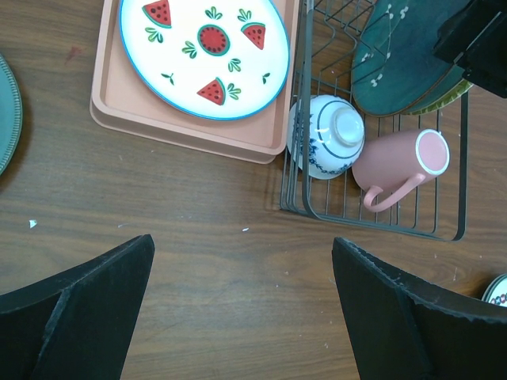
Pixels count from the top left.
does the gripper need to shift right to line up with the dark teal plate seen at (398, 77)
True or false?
true
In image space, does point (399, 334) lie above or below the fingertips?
below
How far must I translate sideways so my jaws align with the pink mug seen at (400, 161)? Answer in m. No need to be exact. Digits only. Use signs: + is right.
0.19
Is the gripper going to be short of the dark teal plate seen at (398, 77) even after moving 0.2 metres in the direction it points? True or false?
true
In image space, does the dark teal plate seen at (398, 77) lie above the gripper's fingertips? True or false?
true
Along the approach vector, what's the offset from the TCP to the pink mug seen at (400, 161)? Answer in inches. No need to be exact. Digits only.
8
